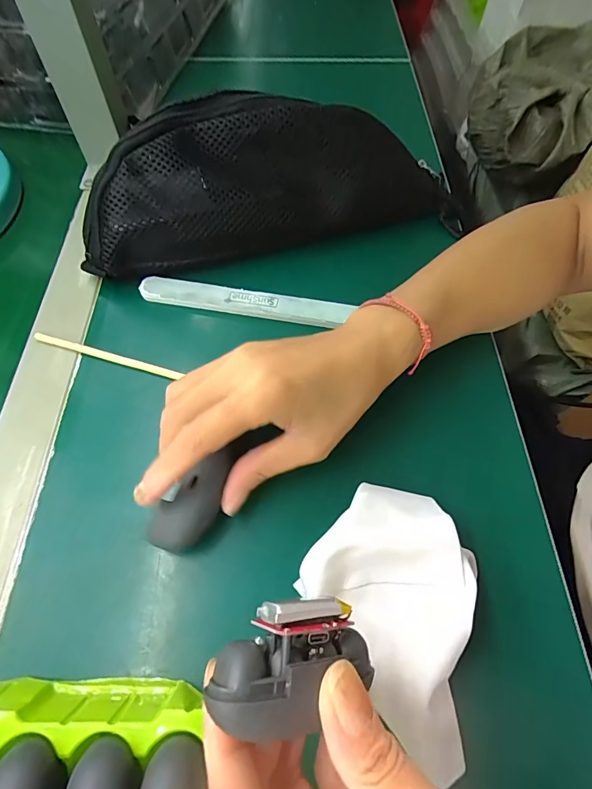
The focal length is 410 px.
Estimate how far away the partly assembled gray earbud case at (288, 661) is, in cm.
14.3
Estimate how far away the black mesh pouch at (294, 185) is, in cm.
31.8
